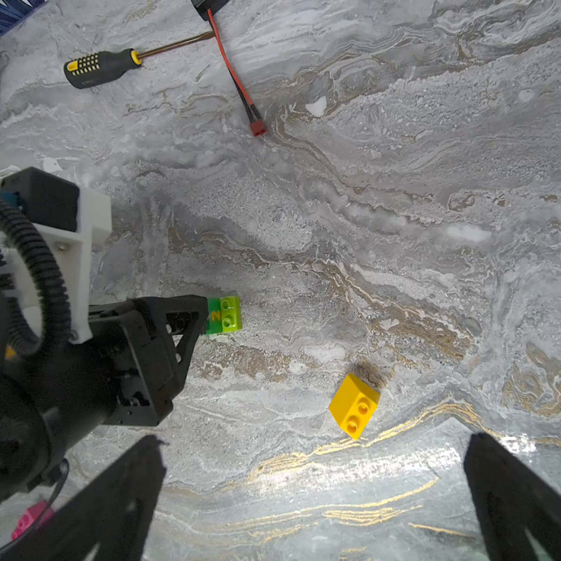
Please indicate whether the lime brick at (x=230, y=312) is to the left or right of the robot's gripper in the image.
left
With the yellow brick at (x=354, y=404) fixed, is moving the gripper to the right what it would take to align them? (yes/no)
yes
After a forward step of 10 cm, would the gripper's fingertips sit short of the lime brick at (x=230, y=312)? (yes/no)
yes
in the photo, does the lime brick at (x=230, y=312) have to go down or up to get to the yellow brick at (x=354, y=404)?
down
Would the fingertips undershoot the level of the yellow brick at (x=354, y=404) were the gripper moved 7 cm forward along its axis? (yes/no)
yes
